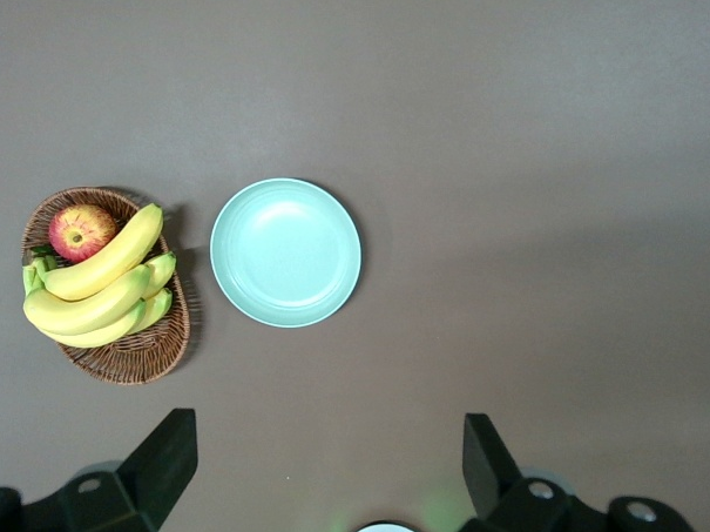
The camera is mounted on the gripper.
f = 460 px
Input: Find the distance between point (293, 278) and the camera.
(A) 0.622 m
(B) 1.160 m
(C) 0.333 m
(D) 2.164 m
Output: A
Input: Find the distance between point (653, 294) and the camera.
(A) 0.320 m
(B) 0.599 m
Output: B
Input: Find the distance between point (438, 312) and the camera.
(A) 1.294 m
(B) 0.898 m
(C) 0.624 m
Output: C
